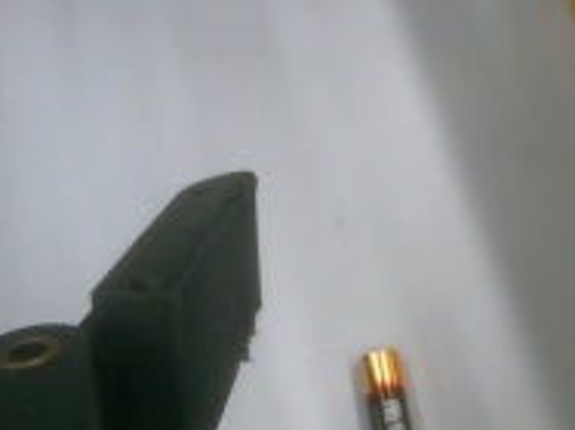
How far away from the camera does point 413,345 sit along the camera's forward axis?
24.4 cm

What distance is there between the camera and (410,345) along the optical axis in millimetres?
244

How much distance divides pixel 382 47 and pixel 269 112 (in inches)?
2.42

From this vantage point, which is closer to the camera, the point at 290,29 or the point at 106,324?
the point at 106,324

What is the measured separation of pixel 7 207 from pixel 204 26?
0.352ft

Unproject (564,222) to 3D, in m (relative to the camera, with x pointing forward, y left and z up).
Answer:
(0.265, -0.115, -0.004)

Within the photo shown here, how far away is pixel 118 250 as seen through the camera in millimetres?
253

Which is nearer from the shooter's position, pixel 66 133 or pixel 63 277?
pixel 63 277

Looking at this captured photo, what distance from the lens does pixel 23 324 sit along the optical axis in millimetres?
242

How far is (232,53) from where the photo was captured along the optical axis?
28.8 centimetres

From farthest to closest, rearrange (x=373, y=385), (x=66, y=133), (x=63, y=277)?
(x=66, y=133), (x=63, y=277), (x=373, y=385)

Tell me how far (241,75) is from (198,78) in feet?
0.058

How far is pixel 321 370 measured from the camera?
240mm

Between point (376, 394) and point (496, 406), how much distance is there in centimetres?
4.8

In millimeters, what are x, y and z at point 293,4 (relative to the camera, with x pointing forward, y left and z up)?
(300, -3, 95)

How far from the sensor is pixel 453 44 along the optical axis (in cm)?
29.6

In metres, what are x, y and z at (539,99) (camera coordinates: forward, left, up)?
(0.287, -0.114, 0.052)

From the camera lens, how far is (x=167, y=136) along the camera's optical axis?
272 millimetres

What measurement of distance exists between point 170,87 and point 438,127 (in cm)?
11.2

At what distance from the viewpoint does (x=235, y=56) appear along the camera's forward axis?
0.288 m

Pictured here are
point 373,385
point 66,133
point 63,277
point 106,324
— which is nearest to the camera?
point 106,324

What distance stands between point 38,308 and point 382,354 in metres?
0.118

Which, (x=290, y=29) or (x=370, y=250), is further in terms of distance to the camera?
(x=290, y=29)
